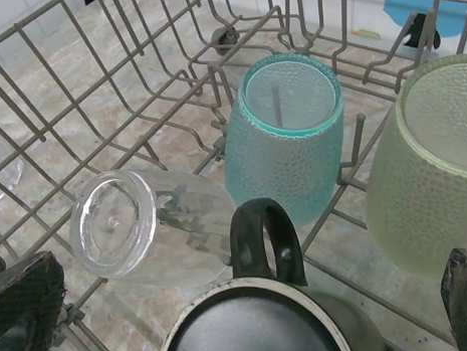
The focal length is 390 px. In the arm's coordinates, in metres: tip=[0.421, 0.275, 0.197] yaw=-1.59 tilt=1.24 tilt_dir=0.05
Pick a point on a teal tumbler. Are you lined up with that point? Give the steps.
Teal tumbler: at (284, 140)
Going straight down, the gripper lands at: (285, 344)
Error right in the picture ≈ 0.007 m
Error up in the picture ≈ 0.087 m
Picture right, in the arm's axes = (cos(yaw), sin(yaw)) = (cos(-1.59), sin(-1.59)) = (-0.019, -1.000)
Picture up, in the arm's axes = (-sin(yaw), cos(yaw)) = (1.000, -0.019)
Move = error right · picture right + error up · picture up = 0.007 · (-0.019, -1.000) + 0.087 · (1.000, -0.019) = (0.087, -0.009) m
Goal = tip + move = (0.421, 0.275) + (0.087, -0.009) = (0.508, 0.266) m
Distance to move = √(0.087² + (-0.009)²) = 0.087 m
Lined up (within 0.02 m)? 0.087 ≥ 0.02, so no
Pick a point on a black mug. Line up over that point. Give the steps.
Black mug: at (260, 319)
Going straight down, the gripper lands at: (285, 344)
Error right in the picture ≈ -0.008 m
Error up in the picture ≈ 0.009 m
Picture right, in the arm's axes = (cos(yaw), sin(yaw)) = (cos(-1.59), sin(-1.59)) = (-0.019, -1.000)
Picture up, in the arm's axes = (-sin(yaw), cos(yaw)) = (1.000, -0.019)
Move = error right · picture right + error up · picture up = -0.008 · (-0.019, -1.000) + 0.009 · (1.000, -0.019) = (0.009, 0.008) m
Goal = tip + move = (0.421, 0.275) + (0.009, 0.008) = (0.430, 0.283) m
Distance to move = √(0.009² + 0.008²) = 0.012 m
Lined up before the move (within 0.02 m)? 0.012 < 0.02, so yes
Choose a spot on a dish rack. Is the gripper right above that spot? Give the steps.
Dish rack: at (372, 71)
Going straight down, the gripper lands at: (285, 344)
Error right in the picture ≈ 0.093 m
Error up in the picture ≈ 0.289 m
Picture right, in the arm's axes = (cos(yaw), sin(yaw)) = (cos(-1.59), sin(-1.59)) = (-0.019, -1.000)
Picture up, in the arm's axes = (-sin(yaw), cos(yaw)) = (1.000, -0.019)
Move = error right · picture right + error up · picture up = 0.093 · (-0.019, -1.000) + 0.289 · (1.000, -0.019) = (0.287, -0.098) m
Goal = tip + move = (0.421, 0.275) + (0.287, -0.098) = (0.708, 0.177) m
Distance to move = √(0.287² + (-0.098)²) = 0.303 m
Lined up (within 0.02 m)? 0.303 ≥ 0.02, so no
